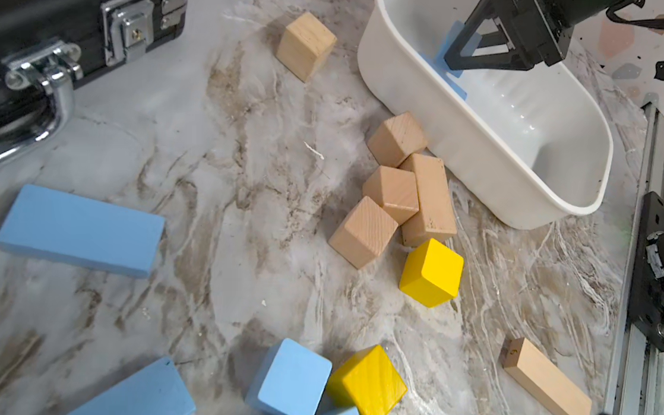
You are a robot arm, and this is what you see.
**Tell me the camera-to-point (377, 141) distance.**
30.6 cm

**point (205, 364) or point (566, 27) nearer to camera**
point (205, 364)

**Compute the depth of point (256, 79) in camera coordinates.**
30.2 cm

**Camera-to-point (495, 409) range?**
26.7 cm

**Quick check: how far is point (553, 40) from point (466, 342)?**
21.5 cm

